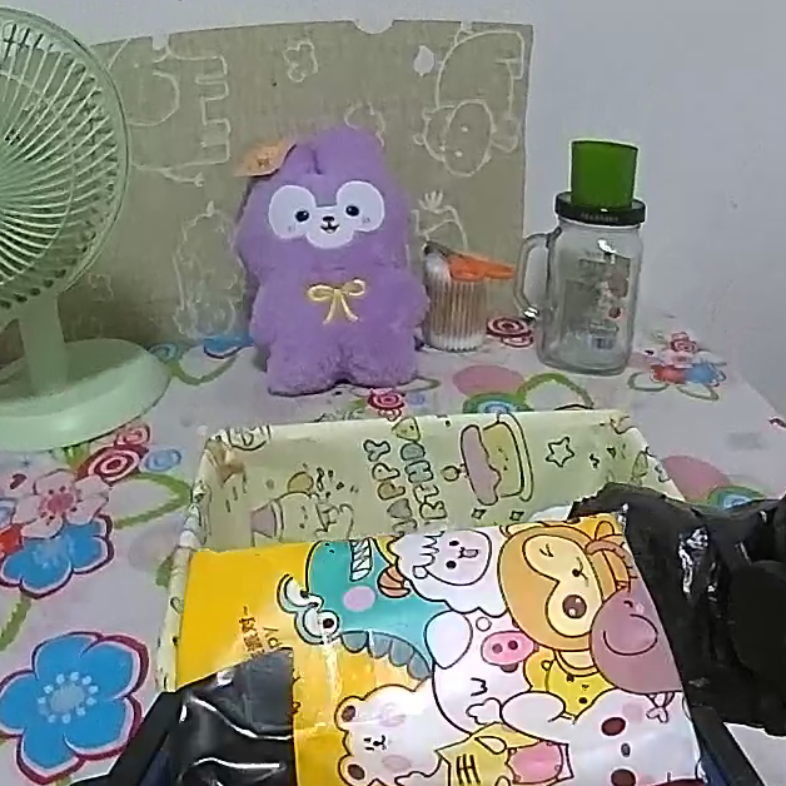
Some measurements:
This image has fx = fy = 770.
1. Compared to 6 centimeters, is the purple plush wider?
Yep.
